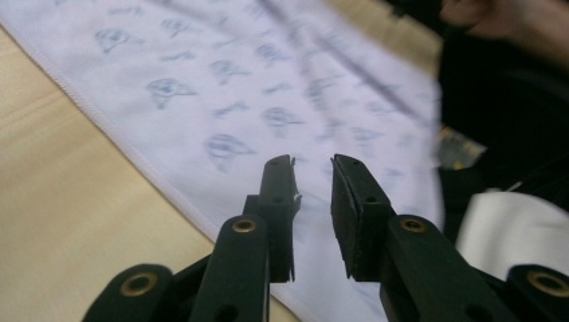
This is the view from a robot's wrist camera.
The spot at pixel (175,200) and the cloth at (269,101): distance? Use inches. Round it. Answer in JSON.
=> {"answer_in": 5}
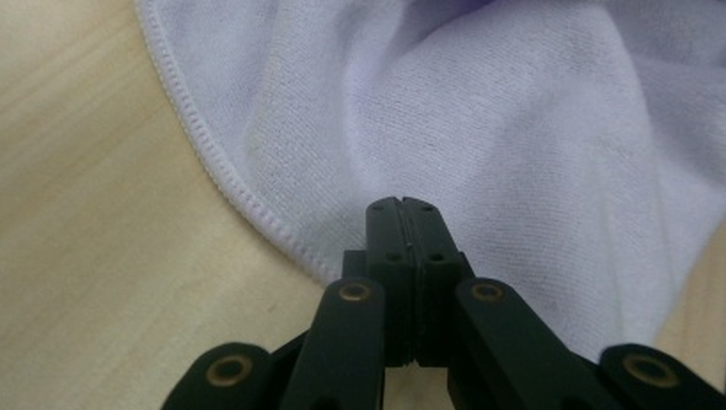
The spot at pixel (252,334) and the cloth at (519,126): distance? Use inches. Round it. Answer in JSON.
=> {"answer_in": 4}
